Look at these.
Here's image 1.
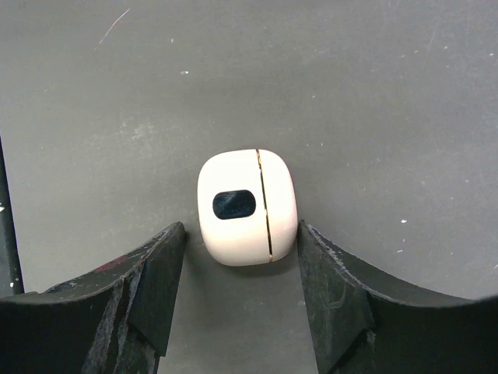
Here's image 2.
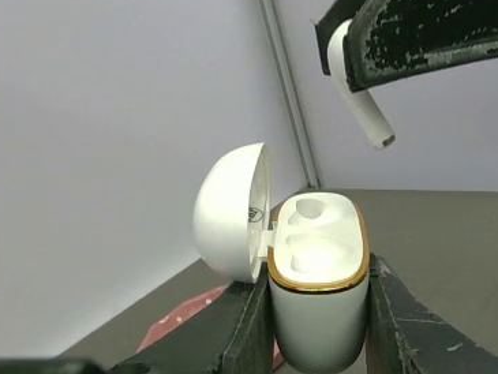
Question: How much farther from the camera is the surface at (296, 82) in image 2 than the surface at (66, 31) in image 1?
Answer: 867 mm.

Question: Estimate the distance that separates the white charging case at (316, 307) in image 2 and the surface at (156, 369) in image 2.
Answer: 43 mm.

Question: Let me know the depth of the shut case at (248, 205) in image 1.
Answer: 130 mm.

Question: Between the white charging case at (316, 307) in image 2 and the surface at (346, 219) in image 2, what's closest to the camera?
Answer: The white charging case at (316, 307) in image 2.

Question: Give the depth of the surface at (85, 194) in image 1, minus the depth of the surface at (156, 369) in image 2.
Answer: 78 mm.

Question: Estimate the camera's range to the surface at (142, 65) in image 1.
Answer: 168 mm.

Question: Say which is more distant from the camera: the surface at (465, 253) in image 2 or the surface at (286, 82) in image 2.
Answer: The surface at (286, 82) in image 2.

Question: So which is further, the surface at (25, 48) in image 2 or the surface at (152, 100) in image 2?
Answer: The surface at (152, 100) in image 2.

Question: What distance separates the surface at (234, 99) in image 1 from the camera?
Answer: 167 mm.

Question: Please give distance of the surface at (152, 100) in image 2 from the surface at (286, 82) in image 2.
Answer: 299 mm.

